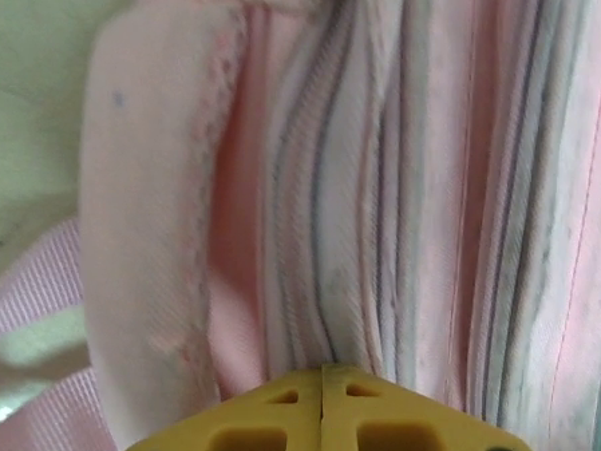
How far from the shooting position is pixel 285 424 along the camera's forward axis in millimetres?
73

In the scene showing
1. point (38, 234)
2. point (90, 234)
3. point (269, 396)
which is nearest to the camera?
point (269, 396)

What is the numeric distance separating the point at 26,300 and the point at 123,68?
6.6cm

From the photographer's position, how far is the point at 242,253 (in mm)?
97

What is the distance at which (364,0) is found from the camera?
86 mm

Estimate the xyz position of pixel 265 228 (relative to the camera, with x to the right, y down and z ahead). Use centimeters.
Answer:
(-0.6, 0.0, 9.3)

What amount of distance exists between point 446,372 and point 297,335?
4.5 cm

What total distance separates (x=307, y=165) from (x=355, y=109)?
13mm

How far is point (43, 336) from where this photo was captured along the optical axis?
0.13 metres

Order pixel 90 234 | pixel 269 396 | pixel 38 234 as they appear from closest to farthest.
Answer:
1. pixel 269 396
2. pixel 90 234
3. pixel 38 234

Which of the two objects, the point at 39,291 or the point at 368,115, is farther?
the point at 39,291

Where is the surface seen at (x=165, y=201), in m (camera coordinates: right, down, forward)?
(-0.024, -0.004, 0.094)

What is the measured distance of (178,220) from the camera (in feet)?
0.31

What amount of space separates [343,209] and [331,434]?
3.8 centimetres

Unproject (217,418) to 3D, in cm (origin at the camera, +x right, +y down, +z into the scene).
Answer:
(-1.2, 2.7, 7.5)

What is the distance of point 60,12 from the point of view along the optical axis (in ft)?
0.38

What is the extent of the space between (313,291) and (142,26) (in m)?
0.06

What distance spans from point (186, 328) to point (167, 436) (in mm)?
28

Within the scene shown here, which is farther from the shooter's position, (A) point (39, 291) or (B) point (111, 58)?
(A) point (39, 291)

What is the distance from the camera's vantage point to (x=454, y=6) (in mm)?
95

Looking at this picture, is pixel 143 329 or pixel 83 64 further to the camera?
pixel 83 64

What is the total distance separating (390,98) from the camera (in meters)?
0.09

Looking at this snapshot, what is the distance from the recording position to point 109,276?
0.330 ft
